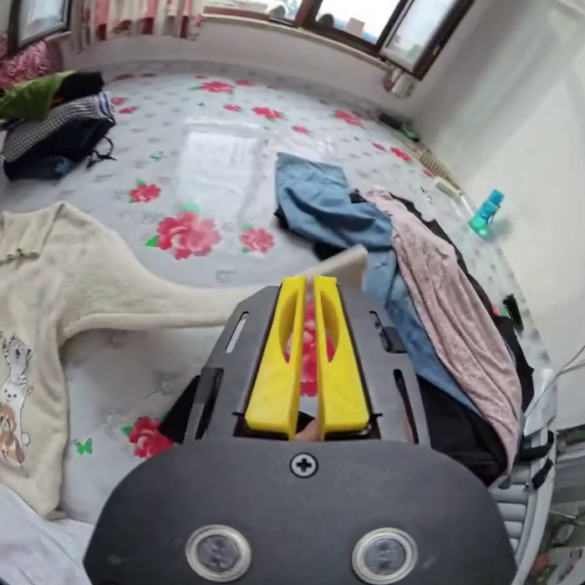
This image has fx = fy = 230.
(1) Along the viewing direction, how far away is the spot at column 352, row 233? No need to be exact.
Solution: 27 in
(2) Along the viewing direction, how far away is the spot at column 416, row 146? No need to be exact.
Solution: 65 in
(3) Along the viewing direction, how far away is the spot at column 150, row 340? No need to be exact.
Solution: 19 in
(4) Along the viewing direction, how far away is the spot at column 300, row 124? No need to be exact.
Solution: 46 in
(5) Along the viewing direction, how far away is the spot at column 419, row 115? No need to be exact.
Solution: 66 in
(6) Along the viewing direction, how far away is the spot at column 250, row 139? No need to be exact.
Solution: 37 in
